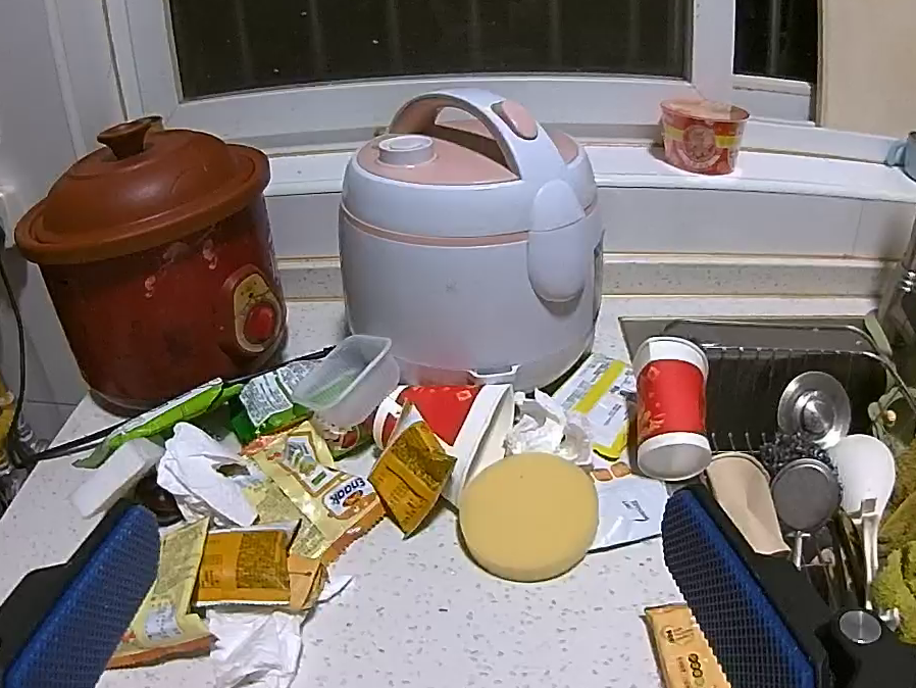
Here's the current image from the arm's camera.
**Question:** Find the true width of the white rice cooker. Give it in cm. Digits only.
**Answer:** 18.8

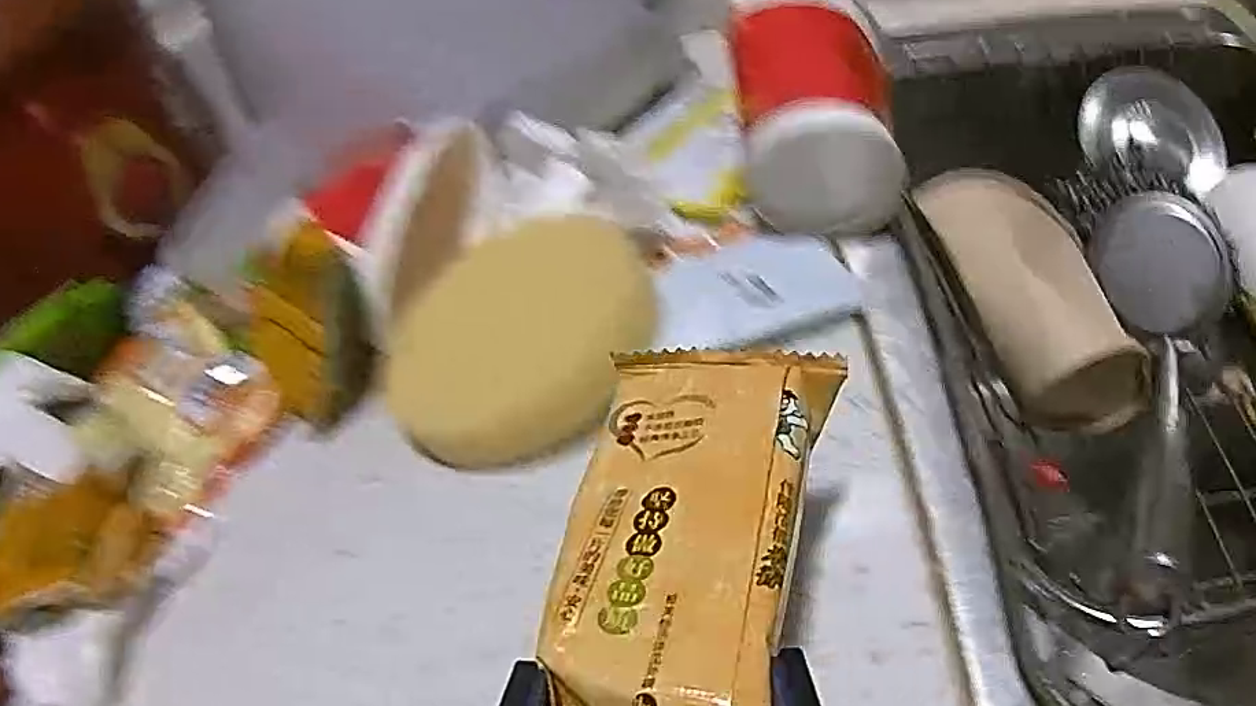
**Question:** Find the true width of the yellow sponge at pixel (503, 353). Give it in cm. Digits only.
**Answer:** 8.7

